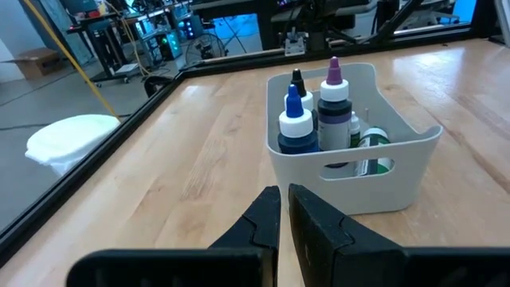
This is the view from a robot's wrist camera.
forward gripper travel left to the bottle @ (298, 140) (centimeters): 10.7
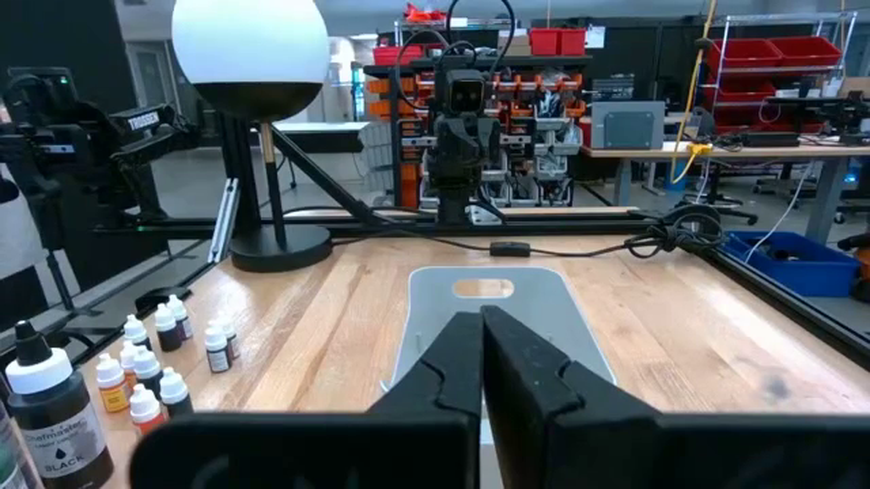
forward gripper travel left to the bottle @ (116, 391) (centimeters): 19.3
